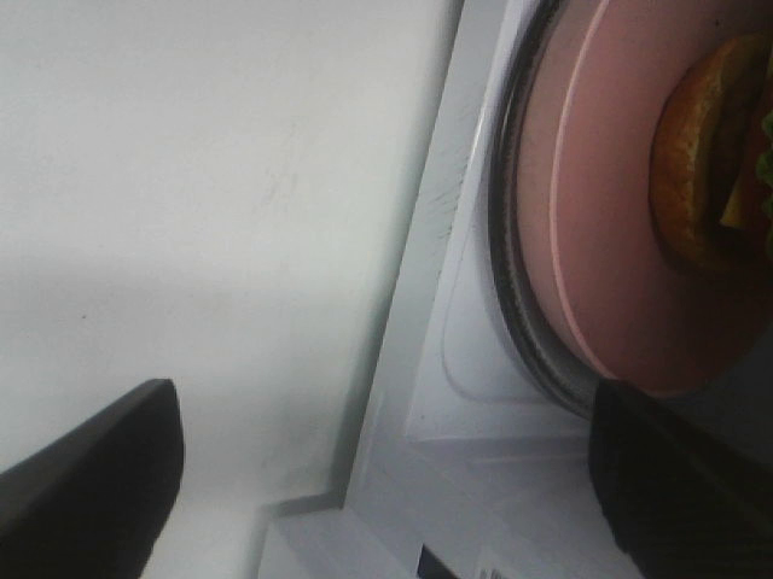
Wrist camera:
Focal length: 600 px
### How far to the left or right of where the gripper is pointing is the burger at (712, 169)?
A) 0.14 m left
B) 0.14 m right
B

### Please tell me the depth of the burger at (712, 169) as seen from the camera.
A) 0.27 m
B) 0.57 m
A

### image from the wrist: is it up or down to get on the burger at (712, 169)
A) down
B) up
B

